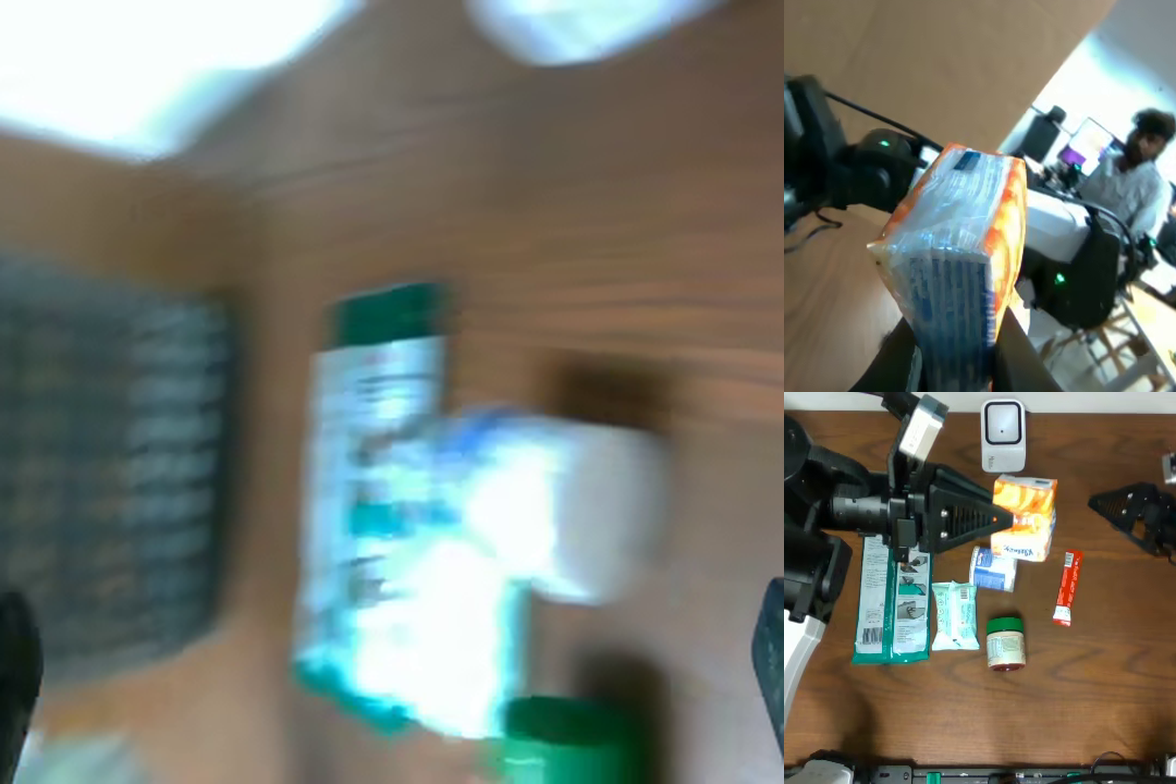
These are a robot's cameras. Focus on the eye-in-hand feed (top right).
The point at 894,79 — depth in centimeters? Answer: About 83.0 centimeters.
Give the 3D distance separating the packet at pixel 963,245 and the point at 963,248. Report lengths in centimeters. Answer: About 0.1 centimeters.
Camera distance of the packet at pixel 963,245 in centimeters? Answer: About 6.8 centimeters.
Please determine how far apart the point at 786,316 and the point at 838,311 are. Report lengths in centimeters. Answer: About 10.3 centimeters.
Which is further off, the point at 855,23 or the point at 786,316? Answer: The point at 855,23.
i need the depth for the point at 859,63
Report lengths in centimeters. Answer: About 80.7 centimeters.
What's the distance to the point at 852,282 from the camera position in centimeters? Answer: About 78.7 centimeters.
